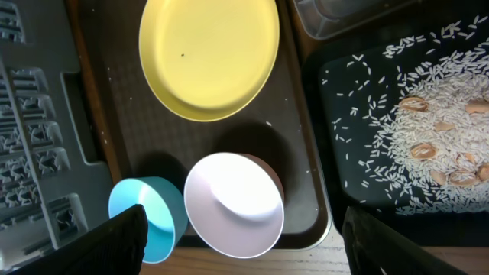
Which item is farther from the fingertips of the robot's gripper, the light blue bowl at (162, 217) or the white bowl at (233, 193)?
a: the light blue bowl
b: the white bowl
=> a
Does moving the gripper forward 0.5 meters result in the fingertips stopping short of the yellow plate at (209, 38)?
a: No
b: Yes
=> a
Image-frame direction for moving the yellow plate at (209, 38) into line with the gripper: left or right?
a: left
b: right
=> b
Using the white bowl at (233, 193) as the anchor, which vertical direction in the image is the yellow plate at (209, 38)? Pick up or down.
a: up
b: down
=> a
